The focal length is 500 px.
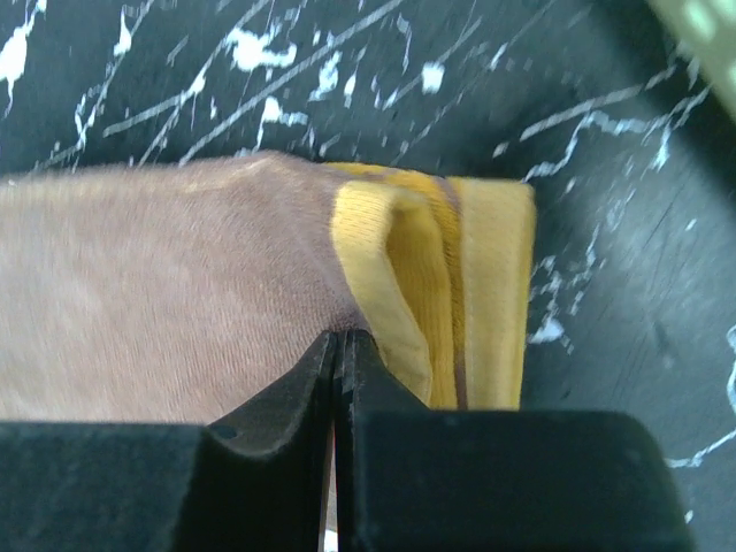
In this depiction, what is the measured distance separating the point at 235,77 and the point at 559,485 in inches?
5.89

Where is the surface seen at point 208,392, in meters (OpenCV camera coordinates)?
(-0.055, 0.040, 0.171)

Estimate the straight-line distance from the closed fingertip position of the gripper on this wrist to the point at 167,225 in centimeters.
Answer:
6.8

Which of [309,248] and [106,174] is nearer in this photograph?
[309,248]

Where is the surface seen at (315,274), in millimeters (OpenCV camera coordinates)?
(-15, -1, 146)

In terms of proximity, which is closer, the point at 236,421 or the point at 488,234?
the point at 236,421

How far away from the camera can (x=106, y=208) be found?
0.17m

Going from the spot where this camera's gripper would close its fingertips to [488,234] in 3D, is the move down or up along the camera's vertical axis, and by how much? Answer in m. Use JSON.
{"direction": "up", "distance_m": 0.029}

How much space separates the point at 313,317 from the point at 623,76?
0.10m

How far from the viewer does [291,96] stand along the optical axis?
14.7cm

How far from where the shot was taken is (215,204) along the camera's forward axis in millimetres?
154

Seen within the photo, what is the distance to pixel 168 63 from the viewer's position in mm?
157

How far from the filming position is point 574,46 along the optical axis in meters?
0.12

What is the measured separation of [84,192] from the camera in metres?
0.17

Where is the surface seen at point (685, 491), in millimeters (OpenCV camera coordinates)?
(88, 60, 137)

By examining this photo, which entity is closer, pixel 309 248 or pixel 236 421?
pixel 236 421

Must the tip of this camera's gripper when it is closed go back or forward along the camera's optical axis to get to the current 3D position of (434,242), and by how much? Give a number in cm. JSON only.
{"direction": "back", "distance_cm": 2.2}

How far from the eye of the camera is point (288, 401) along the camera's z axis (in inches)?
3.45

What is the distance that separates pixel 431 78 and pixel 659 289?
0.08 m

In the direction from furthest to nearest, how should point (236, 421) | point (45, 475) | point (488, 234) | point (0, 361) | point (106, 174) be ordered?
point (0, 361)
point (106, 174)
point (488, 234)
point (236, 421)
point (45, 475)

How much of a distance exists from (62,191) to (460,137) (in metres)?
0.14

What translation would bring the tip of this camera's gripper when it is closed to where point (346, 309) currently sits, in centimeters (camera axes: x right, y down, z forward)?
(0.3, -0.9, -0.5)

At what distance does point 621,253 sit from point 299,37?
4.18 inches

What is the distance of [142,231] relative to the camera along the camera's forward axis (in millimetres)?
167

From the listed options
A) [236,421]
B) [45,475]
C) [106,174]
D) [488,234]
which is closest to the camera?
[45,475]

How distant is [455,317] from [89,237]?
0.436ft

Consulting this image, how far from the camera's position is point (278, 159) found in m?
0.14
